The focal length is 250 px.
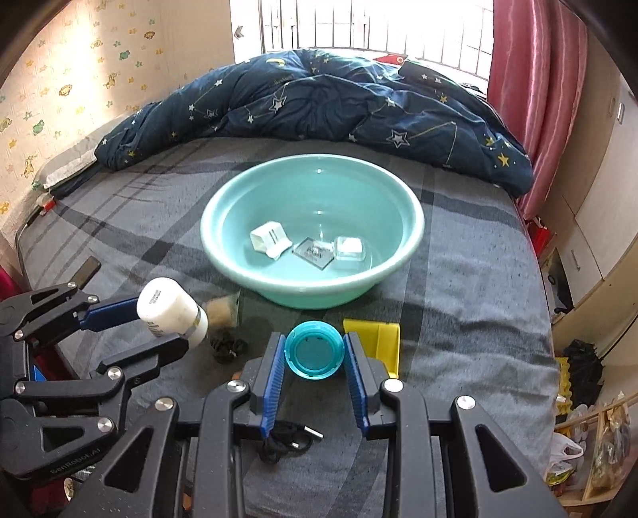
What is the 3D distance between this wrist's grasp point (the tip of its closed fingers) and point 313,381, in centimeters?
13.3

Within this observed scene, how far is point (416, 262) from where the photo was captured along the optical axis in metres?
0.335

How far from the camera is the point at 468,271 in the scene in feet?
1.044

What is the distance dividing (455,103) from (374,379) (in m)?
0.707

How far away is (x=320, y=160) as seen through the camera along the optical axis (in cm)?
36.3

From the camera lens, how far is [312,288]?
201 millimetres

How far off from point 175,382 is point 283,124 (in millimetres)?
634

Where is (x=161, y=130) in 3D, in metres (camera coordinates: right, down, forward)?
(-0.534, -0.501, 0.610)

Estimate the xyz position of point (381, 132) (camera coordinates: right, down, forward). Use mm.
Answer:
(156, -342, 502)

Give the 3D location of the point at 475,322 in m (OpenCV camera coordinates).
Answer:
(0.207, 0.060, 0.265)

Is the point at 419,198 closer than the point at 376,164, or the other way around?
the point at 419,198

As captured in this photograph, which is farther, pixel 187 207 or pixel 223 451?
pixel 187 207

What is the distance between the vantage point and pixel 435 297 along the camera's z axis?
0.296 m

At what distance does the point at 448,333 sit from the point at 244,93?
31.36 inches

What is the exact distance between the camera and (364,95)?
0.462m

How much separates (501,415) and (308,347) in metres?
0.245

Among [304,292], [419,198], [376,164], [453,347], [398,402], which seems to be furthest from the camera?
[376,164]

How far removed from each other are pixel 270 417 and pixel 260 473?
17.6cm

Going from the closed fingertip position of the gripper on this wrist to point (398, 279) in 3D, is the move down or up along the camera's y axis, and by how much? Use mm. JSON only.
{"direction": "up", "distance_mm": 31}

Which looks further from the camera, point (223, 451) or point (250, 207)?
point (250, 207)

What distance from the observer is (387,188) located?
32.1 centimetres

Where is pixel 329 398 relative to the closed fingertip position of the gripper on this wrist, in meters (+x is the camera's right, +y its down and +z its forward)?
(0.013, 0.089, 0.098)

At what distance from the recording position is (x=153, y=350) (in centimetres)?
10.1

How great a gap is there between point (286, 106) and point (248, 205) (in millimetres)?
378

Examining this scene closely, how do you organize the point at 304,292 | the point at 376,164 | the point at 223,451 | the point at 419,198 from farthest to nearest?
the point at 376,164 → the point at 419,198 → the point at 304,292 → the point at 223,451

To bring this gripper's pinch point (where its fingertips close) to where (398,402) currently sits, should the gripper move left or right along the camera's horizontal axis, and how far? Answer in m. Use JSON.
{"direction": "right", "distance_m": 0.027}

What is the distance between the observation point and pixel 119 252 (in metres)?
0.376
